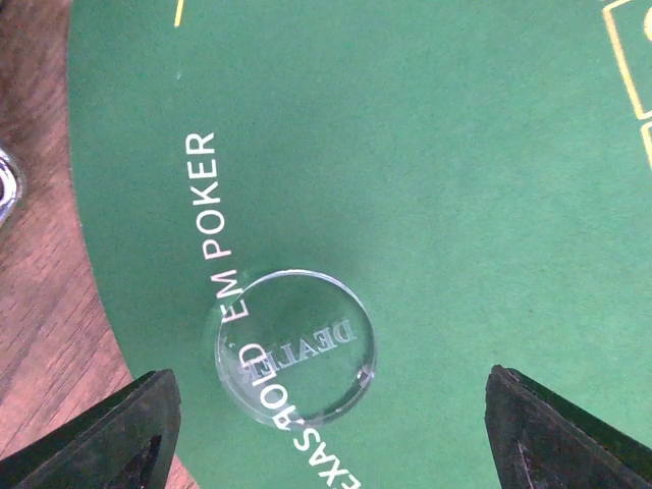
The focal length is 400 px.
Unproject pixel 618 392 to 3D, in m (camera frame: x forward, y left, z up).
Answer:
(0.161, -0.118, -0.059)

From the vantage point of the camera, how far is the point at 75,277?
0.505 ft

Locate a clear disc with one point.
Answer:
(296,345)

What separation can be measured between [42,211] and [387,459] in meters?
0.168

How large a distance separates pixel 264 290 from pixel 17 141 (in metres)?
0.108

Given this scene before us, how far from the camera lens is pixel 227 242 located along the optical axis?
0.151 metres

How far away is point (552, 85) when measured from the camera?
0.146 m

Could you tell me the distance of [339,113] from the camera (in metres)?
0.146

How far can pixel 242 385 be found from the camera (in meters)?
0.155

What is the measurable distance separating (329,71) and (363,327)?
0.096 m

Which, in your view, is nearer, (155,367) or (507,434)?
(507,434)

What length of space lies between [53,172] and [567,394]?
220 mm

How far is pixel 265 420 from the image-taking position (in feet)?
0.519

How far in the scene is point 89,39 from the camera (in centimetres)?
14.2

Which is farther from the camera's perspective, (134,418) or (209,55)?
(209,55)

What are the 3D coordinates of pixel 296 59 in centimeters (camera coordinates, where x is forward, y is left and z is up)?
(14.4, 1.2, 6.8)

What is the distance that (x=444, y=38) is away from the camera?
14.3cm
